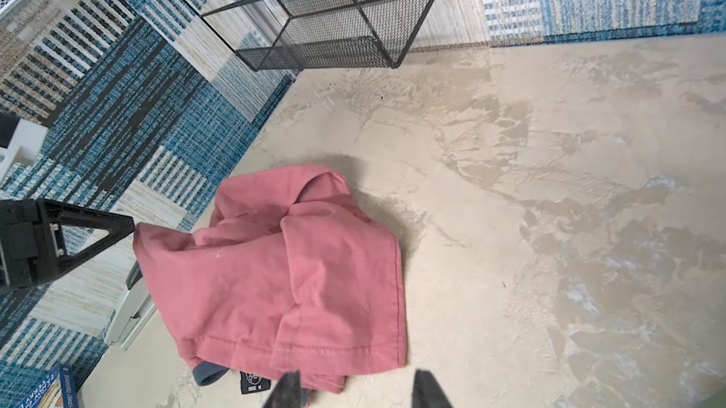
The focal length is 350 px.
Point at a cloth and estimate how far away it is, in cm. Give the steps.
Pixel: (276, 290)
Opposite edges: (169, 331), (396, 239)
Apparent size = √((396 − 169)² + (331 − 239)²) = 245 px
True size ≈ 24.2 cm
Depth = focal length × true size / apparent size = 350 × 24.2 / 245 = 34.6 cm
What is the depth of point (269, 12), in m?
0.645
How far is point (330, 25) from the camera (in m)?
0.572
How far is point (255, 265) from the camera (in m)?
0.342
